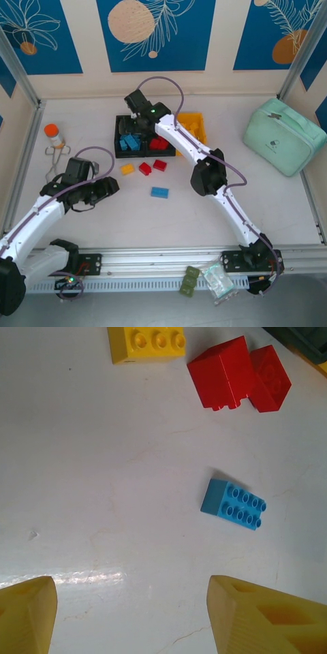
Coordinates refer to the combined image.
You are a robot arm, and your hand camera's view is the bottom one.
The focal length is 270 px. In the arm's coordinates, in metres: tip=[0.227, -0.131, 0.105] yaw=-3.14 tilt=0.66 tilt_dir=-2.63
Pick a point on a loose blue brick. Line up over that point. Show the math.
Loose blue brick: at (234, 504)
Going straight down, the gripper lands at: (49, 529)
Offset right in the image ~ 0.158 m
Offset up in the image ~ 0.001 m
Image right, in the arm's axes = (cos(yaw), sin(yaw)) = (cos(-3.14), sin(-3.14)) = (-1.000, -0.002)
Image up, in the arm's axes = (-sin(yaw), cos(yaw)) = (0.002, -1.000)
Move = offset right * image right + offset up * image up = 0.158 * (-1.000, -0.002) + 0.001 * (0.002, -1.000) = (-0.158, -0.001) m
Target = tip + move = (0.227, -0.131) + (-0.158, -0.001) = (0.069, -0.132) m
Distance to move = sqrt((-0.158)**2 + (-0.001)**2) = 0.158 m
Lined up to begin with (within 0.02 m)? 0.158 >= 0.02, so no
